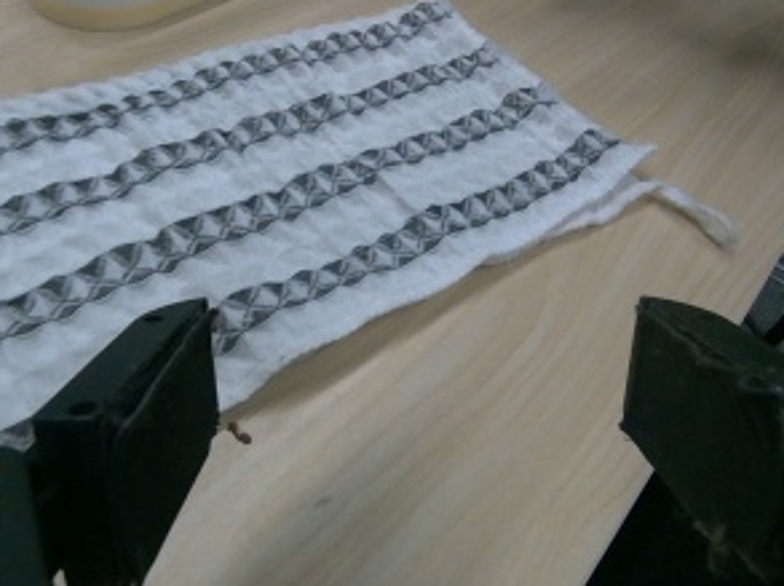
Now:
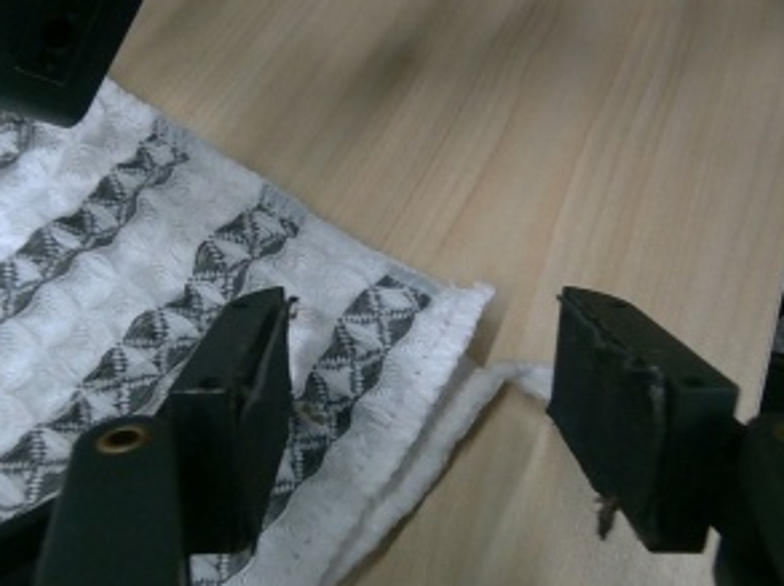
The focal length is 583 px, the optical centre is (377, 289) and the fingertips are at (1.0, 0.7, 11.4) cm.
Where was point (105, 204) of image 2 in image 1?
[455, 68]
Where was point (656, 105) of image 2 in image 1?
[750, 120]
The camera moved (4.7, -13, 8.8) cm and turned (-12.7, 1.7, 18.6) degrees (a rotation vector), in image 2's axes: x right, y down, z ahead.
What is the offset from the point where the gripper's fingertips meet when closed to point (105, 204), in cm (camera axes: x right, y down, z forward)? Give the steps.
Match in image 1: (455, 68)
Lens distortion: small
Corrected for the turn = (455, 68) rotated by (12.7, -1.7, -18.6) degrees = (340, -106)
Shift in y = -106 - 204 = -310 px
Pixels from centre = -106 - 289 = -395 px
Depth = (focal length * move down - pixels from centre * move ahead) / shift = (583 * (-13) - (-395) * 8.8) / (-310) = (-7579 - (-3476)) / (-310) = -4103 / (-310) = 13.2 cm
Right of the camera = (x - centre x) * depth / focal length = (105 - 377) * 13.2 / 583 = -6.2 cm
Down from the camera = (y - centre y) * depth / focal length = (204 - 289) * 13.2 / 583 = -1.9 cm
From the fingertips = (right, down, depth) - fingertips = (-6.2, -1.9, 13.2) - (1.0, 0.7, 11.4) = (-7.2, -2.6, 1.8) cm
If I closed now, would that point be between the fingertips? no
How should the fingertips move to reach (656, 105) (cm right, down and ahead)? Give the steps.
Match in image 1: (750, 120)
Lens distortion: small
Corrected for the turn = (750, 120) rotated by (12.7, -1.7, -18.6) degrees = (667, -150)
Shift in y = -150 - 105 = -255 px
Pixels from centre = -150 - 289 = -439 px
Depth = (focal length * move down - pixels from centre * move ahead) / shift = (583 * (-13) - (-439) * 8.8) / (-255) = (-7579 - (-3863.2)) / (-255) = -3715.8 / (-255) = 14.6 cm
Right of the camera = (x - centre x) * depth / focal length = (656 - 377) * 14.6 / 583 = 7.0 cm
Down from the camera = (y - centre y) * depth / focal length = (105 - 289) * 14.6 / 583 = -4.6 cm
From the fingertips = (right, down, depth) - fingertips = (7.0, -4.6, 14.6) - (1.0, 0.7, 11.4) = (6.0, -5.3, 3.2) cm
If I closed now, would that point be between the fingertips? no
